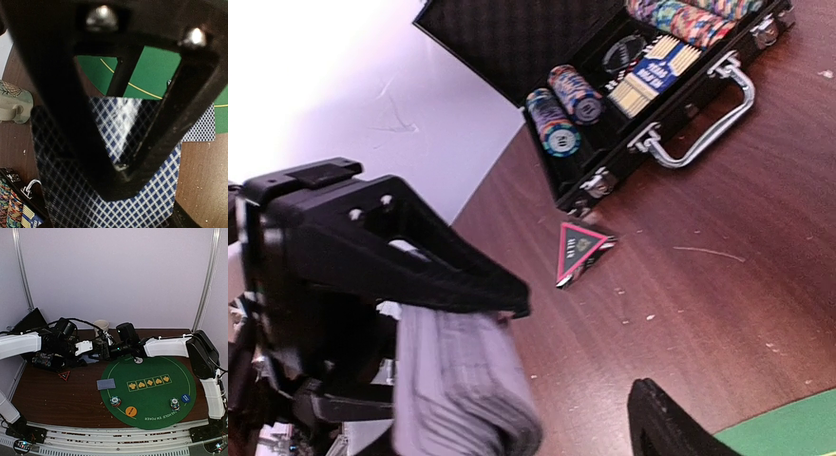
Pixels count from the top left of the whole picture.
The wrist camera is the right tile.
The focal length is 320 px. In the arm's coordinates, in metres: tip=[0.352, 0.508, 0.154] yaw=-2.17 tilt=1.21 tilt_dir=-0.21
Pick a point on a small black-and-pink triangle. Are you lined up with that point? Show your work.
Small black-and-pink triangle: at (581, 249)
Going straight down, the gripper lands at: (541, 398)
Gap right in the picture ≈ -0.068 m (measured in the arm's xy plane; from this camera angle, the point appears right of the landing spot)
Gap up in the picture ≈ 0.139 m
Picture right, in the arm's axes = (cos(yaw), sin(yaw)) = (cos(-2.17), sin(-2.17)) = (-0.564, -0.826)
Picture up, in the arm's axes = (-sin(yaw), cos(yaw)) = (0.826, -0.564)
Move = gap right × picture right + gap up × picture up = -0.068 × (-0.564, -0.826) + 0.139 × (0.826, -0.564) = (0.153, -0.022) m
New position = tip + move = (0.352, 0.508) + (0.153, -0.022) = (0.505, 0.486) m
Distance to move = √(0.153² + (-0.022)²) = 0.155 m
Lined up (within 0.02 m)? 0.155 ≥ 0.02, so no
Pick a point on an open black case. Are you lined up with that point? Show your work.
Open black case: at (655, 76)
Going straight down, the gripper lands at: (541, 398)
Gap right in the picture ≈ 0.060 m
Gap up in the picture ≈ 0.254 m
Picture right, in the arm's axes = (cos(yaw), sin(yaw)) = (cos(-2.17), sin(-2.17)) = (-0.564, -0.826)
Picture up, in the arm's axes = (-sin(yaw), cos(yaw)) = (0.826, -0.564)
Move = gap right × picture right + gap up × picture up = 0.060 × (-0.564, -0.826) + 0.254 × (0.826, -0.564) = (0.176, -0.193) m
New position = tip + move = (0.352, 0.508) + (0.176, -0.193) = (0.528, 0.315) m
Distance to move = √(0.176² + (-0.193)²) = 0.261 m
Lined up (within 0.02 m)? 0.261 ≥ 0.02, so no
